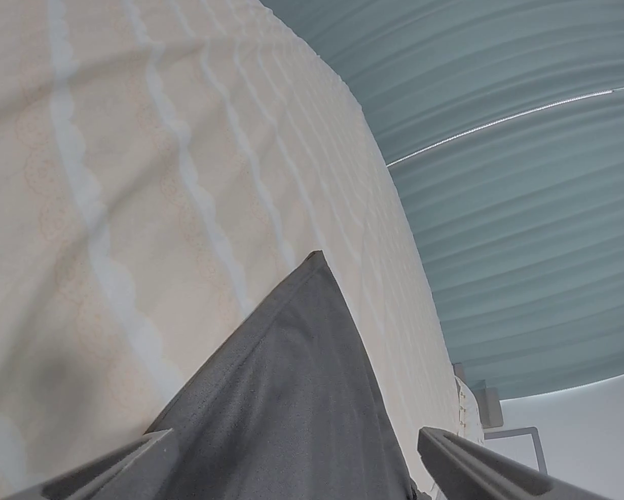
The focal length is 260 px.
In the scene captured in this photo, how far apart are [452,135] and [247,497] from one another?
1595 millimetres

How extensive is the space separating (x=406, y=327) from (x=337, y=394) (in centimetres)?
36.6

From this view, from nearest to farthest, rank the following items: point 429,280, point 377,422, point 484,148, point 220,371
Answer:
1. point 220,371
2. point 377,422
3. point 484,148
4. point 429,280

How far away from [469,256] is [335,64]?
133.1 centimetres

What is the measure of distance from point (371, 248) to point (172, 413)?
1.346ft

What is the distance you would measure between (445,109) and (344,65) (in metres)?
0.614

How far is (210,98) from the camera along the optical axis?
0.209 meters

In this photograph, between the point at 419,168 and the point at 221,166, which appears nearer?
the point at 221,166

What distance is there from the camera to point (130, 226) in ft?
0.383

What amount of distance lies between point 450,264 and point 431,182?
47.1 cm

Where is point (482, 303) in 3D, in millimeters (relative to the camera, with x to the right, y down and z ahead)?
(1019, 275, 1395)

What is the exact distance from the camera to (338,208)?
15.12 inches

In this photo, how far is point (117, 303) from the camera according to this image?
9.8cm

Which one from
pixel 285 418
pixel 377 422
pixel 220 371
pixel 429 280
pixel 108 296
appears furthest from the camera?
pixel 429 280

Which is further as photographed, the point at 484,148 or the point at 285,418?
the point at 484,148

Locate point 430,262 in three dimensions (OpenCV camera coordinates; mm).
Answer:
(691, 53, 1481)

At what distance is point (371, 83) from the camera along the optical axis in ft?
4.537

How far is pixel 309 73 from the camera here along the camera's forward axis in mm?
577

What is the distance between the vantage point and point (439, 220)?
4.637 feet

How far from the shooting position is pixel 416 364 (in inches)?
20.81

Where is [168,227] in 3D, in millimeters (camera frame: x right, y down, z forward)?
(-79, -15, 136)

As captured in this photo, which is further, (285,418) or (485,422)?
(485,422)

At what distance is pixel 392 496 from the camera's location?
0.242 m
